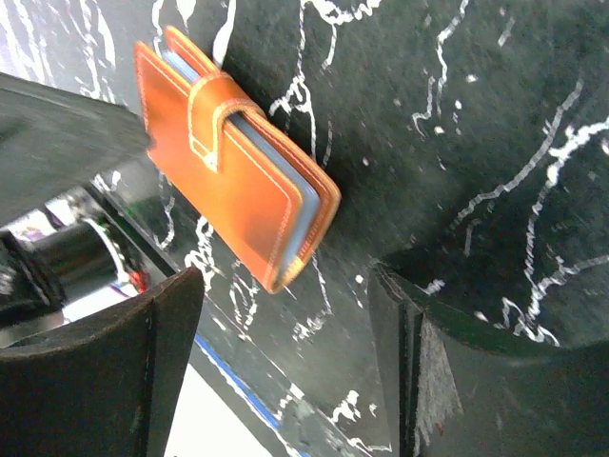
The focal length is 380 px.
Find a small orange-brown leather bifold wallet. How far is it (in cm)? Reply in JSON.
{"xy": [267, 199], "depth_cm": 13.7}
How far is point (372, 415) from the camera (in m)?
0.197
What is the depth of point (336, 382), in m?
0.206
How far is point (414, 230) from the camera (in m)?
0.133
